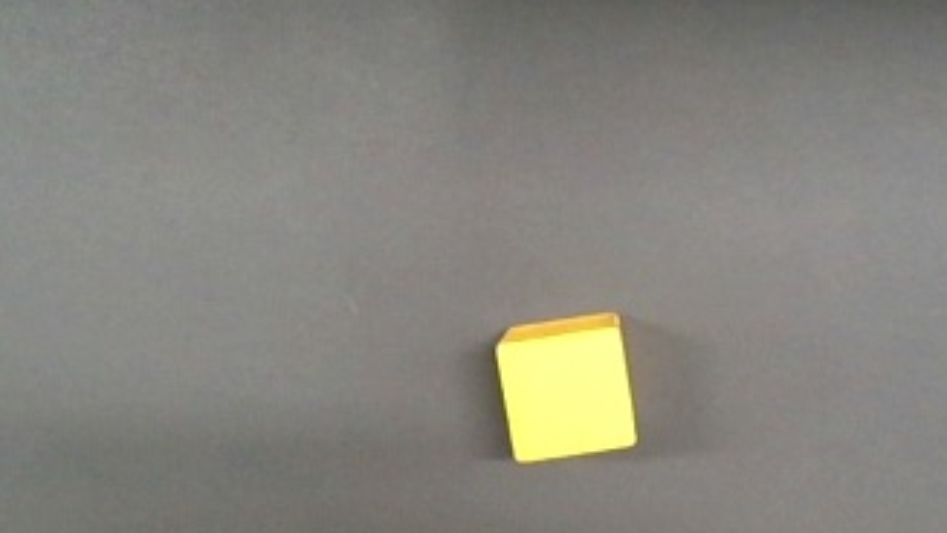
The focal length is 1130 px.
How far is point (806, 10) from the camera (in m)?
0.479
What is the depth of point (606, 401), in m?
0.450
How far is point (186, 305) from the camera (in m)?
0.501
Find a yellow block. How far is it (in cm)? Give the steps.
Location: (563, 363)
Edges: (555, 322), (576, 454)
Span in pixels = sqrt((576 - 555)^2 + (454 - 322)^2) = 134 px
Real span ≈ 5.4 cm
Distance from the camera = focal length * real span / span in pixels = 1130 * 5.4 / 134 = 45.5 cm
